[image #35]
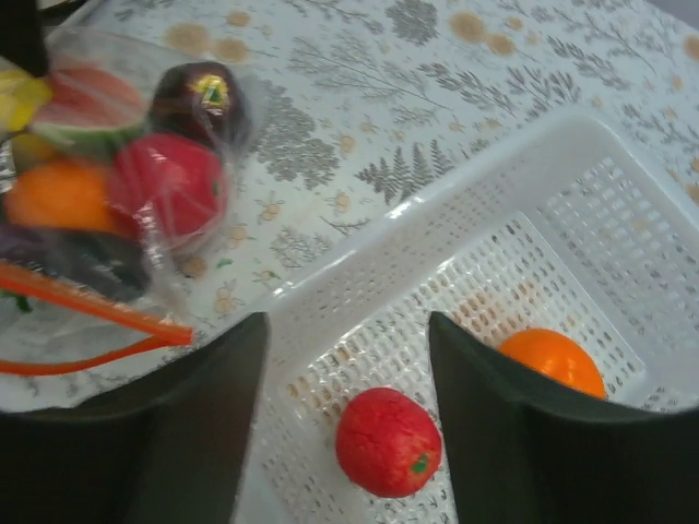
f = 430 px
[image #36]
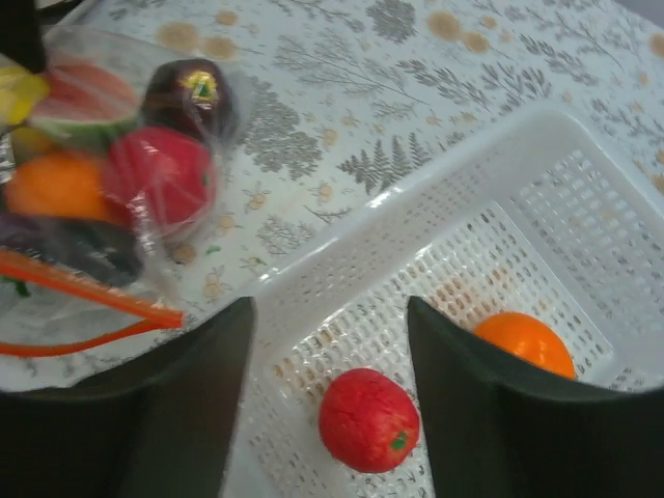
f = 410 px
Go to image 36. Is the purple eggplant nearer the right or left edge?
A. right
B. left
B. left

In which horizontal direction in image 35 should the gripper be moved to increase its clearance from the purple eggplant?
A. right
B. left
A. right

